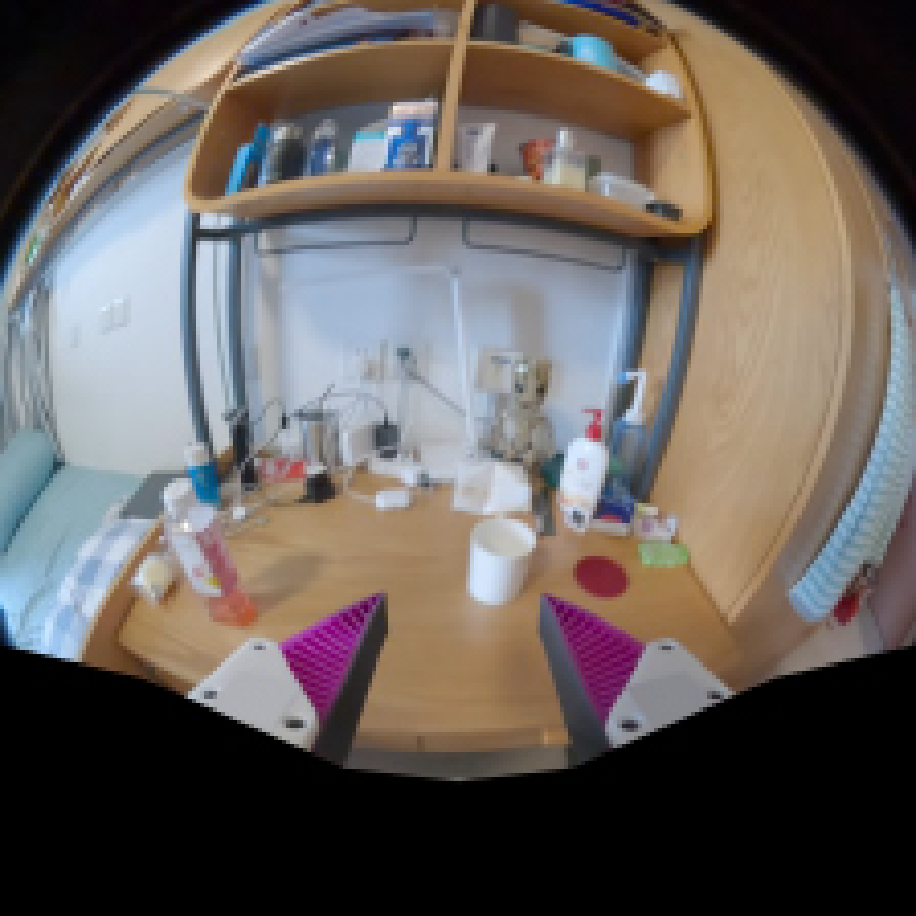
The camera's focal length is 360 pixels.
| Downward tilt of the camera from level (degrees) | 28 |
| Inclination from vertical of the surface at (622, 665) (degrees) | 59 |
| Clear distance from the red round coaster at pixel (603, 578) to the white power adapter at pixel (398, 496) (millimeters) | 287 |
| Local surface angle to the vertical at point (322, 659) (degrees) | 65 |
